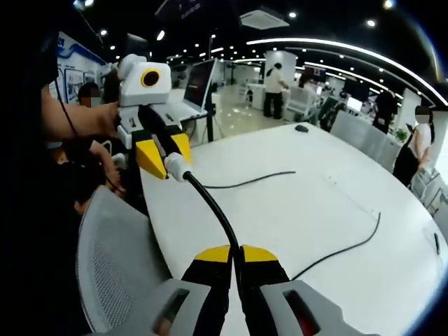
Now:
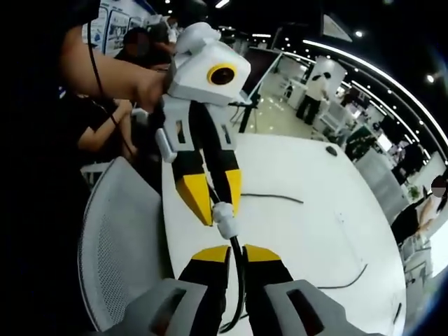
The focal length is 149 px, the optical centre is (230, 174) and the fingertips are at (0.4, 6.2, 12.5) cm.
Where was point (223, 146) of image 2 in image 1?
[167, 123]
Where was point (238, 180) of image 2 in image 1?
[184, 141]
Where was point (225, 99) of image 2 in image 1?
[161, 96]
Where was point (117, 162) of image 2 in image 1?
[100, 188]
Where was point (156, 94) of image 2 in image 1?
[114, 111]
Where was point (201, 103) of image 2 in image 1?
[146, 105]
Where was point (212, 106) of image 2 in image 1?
[155, 105]
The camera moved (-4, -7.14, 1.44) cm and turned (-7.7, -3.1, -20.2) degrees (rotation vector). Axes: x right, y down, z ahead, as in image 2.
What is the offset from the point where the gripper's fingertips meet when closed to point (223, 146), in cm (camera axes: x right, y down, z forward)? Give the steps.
Same point in image 1: (167, 123)
Lens distortion: too large to triangulate
Depth by eye ~ 15.1 cm
Right of the camera = (x - centre x) * depth / focal length = (223 - 230) * 15.1 / 149 = -0.7 cm
Down from the camera = (y - centre y) * depth / focal length = (146 - 174) * 15.1 / 149 = -2.8 cm
Offset = (right, down, depth) - fingertips = (-0.7, -2.8, 15.1) - (0.4, 6.2, 12.5) = (-1.1, -9.0, 2.6) cm
Between the fingers? no
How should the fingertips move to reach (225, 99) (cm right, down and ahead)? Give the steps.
Same point in image 1: (161, 96)
Lens distortion: too large to triangulate
Depth by eye ~ 15.0 cm
Right of the camera ~ -0.6 cm
Down from the camera ~ -8.3 cm
Offset = (right, down, depth) - fingertips = (-0.6, -8.3, 15.0) - (0.4, 6.2, 12.5) = (-1.0, -14.5, 2.5) cm
Between the fingers? no
